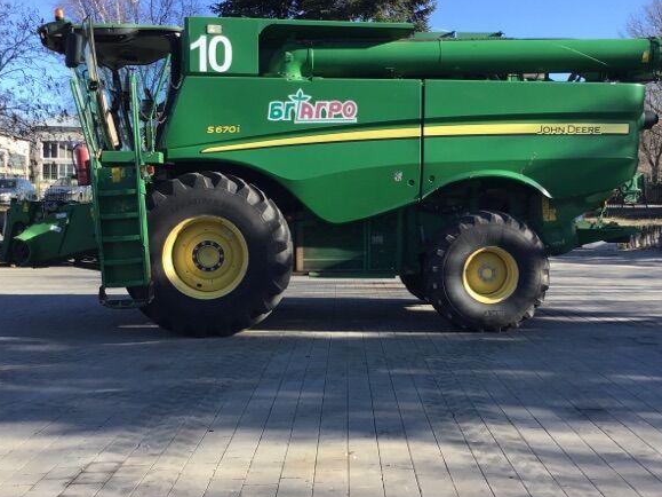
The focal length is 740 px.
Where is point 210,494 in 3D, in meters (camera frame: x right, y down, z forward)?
(-0.64, 1.31, 4.00)

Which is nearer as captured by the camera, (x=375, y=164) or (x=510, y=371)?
(x=510, y=371)

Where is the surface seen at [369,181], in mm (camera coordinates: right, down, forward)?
(437, -748, 8207)

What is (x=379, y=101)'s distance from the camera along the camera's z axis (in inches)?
319

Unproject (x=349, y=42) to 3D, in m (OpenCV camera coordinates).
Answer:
(0.21, -2.34, 8.38)

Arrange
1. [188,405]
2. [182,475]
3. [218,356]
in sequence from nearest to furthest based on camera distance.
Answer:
1. [182,475]
2. [188,405]
3. [218,356]

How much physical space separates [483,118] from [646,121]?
86.3 inches

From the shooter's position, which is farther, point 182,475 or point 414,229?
point 414,229

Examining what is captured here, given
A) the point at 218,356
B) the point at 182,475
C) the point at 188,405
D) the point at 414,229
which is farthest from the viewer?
the point at 414,229

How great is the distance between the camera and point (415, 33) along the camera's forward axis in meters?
8.68

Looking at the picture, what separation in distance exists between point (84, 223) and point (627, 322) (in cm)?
679

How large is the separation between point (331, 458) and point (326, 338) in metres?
3.88

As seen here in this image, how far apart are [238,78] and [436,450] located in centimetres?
497

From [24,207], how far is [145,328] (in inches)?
78.1

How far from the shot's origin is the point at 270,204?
8.12 m

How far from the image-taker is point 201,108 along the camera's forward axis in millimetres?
8070

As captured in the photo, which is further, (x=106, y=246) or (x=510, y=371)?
(x=106, y=246)

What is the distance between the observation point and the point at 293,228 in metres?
8.74

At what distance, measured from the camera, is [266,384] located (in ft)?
20.5

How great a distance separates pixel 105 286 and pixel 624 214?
2978 cm

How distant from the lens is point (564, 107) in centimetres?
820

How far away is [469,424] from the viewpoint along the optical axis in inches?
199

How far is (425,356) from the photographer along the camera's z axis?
725 cm
